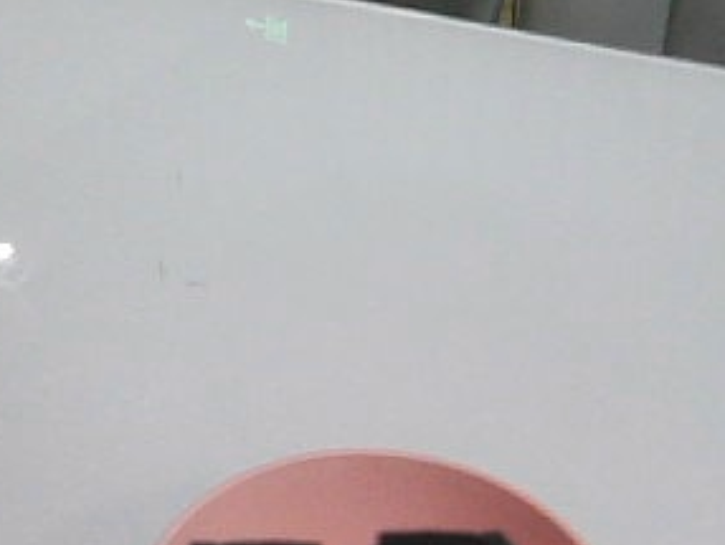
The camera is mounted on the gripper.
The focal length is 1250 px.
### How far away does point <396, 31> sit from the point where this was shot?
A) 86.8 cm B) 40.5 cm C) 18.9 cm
A

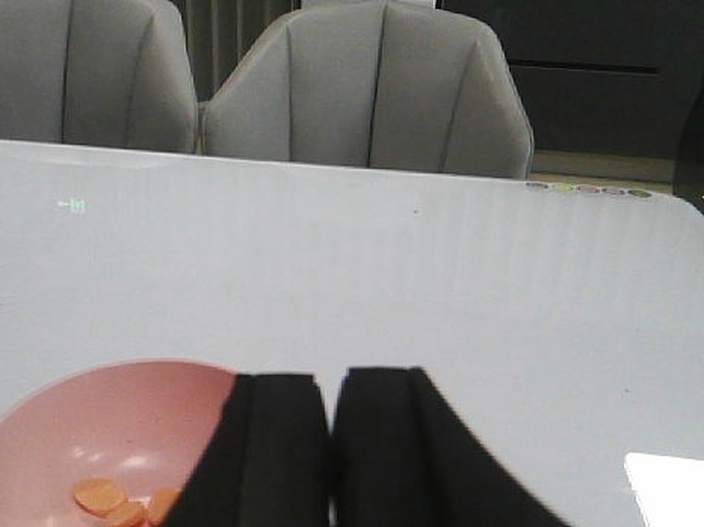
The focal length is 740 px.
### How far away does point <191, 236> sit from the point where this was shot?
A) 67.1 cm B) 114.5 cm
A

